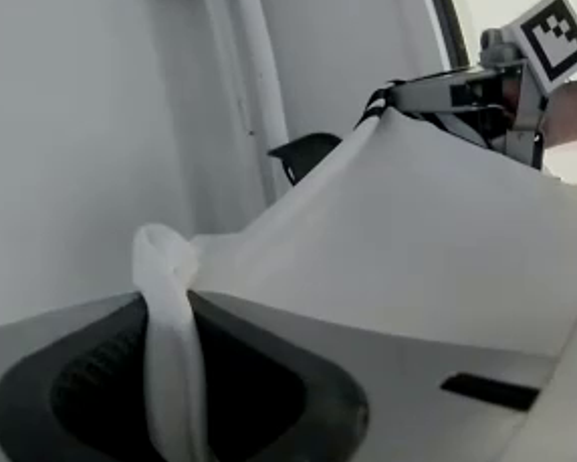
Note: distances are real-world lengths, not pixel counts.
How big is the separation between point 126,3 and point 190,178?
39.23 inches

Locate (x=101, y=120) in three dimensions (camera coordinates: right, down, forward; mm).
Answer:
(-780, -457, 1069)

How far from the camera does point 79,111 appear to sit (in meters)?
0.977

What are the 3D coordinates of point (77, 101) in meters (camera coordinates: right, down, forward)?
(-0.845, -0.510, 0.960)

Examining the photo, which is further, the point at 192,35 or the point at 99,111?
the point at 192,35

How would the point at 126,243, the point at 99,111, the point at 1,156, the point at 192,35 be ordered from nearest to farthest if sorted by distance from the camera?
the point at 1,156, the point at 99,111, the point at 126,243, the point at 192,35

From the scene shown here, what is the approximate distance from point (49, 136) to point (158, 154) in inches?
21.36

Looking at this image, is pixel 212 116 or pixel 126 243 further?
pixel 212 116

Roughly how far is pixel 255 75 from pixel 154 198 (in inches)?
29.37

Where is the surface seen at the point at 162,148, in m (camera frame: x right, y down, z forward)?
(-0.598, -0.391, 1.356)

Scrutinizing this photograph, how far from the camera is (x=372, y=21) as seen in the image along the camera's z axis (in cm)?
107.7

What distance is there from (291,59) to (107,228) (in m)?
1.134

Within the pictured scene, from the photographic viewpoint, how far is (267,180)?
1415 millimetres

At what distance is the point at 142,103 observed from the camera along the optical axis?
1226 millimetres

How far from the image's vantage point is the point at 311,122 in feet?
4.448

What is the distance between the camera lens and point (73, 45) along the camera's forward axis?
0.891 meters

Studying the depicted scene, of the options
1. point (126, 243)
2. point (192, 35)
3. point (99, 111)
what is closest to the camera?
point (99, 111)

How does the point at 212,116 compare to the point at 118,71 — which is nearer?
the point at 118,71

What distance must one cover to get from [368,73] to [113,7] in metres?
1.219

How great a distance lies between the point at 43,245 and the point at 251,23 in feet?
4.195

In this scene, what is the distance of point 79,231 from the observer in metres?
1.061

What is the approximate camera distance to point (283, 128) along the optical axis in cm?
128.6

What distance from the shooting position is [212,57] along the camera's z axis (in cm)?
158.5
